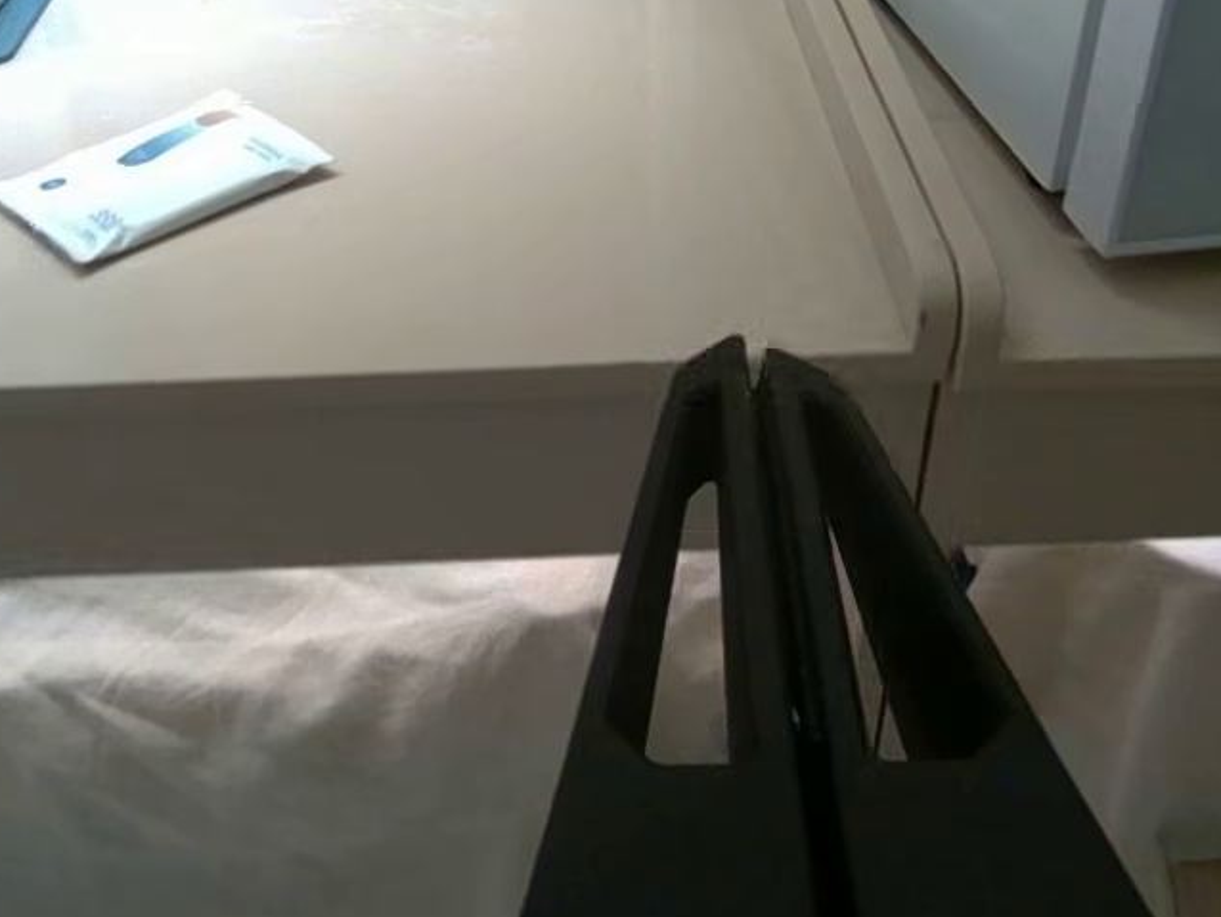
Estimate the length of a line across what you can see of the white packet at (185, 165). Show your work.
Physical size ≈ 12.0 cm
Endpoints: (31, 227), (285, 126)
Size in the image = √((285 - 31)² + (227 - 126)²) = 273 px
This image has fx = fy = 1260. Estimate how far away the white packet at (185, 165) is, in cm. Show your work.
Depth = focal length · physical size / size in the image = 1260 · 12.0 / 273 = 55.4 cm
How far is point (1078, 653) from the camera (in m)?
0.80
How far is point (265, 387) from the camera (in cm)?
44.5
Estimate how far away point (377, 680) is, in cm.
73.8
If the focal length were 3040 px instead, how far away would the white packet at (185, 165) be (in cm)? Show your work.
Depth = focal length · physical size / size in the image = 3040 · 12.0 / 273 = 133.6 cm
